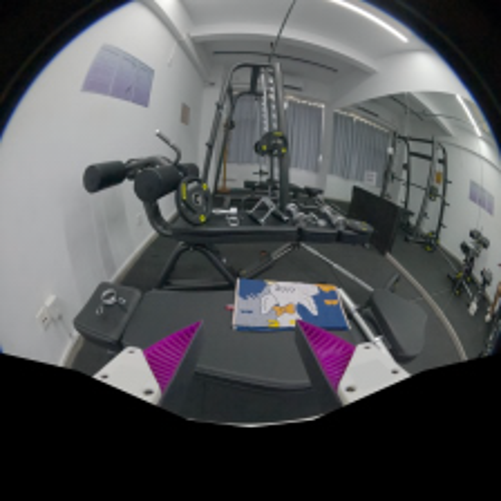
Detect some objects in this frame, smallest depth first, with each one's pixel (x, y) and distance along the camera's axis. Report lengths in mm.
- black padded stool: [101, 325]; 423 mm
- black weight plate: [193, 195]; 948 mm
- black weight plate: [273, 144]; 1982 mm
- gray curtain: [247, 115]; 3918 mm
- gray curtain: [305, 121]; 4017 mm
- gray curtain: [358, 148]; 4340 mm

